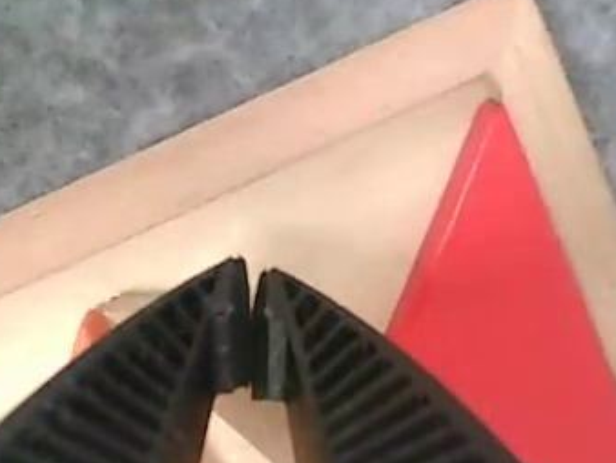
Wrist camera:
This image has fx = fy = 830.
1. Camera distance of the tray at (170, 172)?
Looking through the camera, the tray at (170, 172) is about 125 mm away.
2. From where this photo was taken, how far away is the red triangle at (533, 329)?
The red triangle at (533, 329) appears at a camera distance of 134 mm.
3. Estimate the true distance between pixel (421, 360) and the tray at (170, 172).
The distance from pixel (421, 360) to the tray at (170, 172) is 50 mm.
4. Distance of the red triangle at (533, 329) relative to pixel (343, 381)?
From pixel (343, 381) to the red triangle at (533, 329) it is 43 mm.
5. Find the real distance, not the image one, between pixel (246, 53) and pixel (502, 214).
The Euclidean distance from pixel (246, 53) to pixel (502, 214) measures 46 mm.
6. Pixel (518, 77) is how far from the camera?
Pixel (518, 77) appears at a camera distance of 122 mm.
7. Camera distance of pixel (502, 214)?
Measured from the camera, pixel (502, 214) is 128 mm away.
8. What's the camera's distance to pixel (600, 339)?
Relative to the camera, pixel (600, 339) sits at a depth of 136 mm.
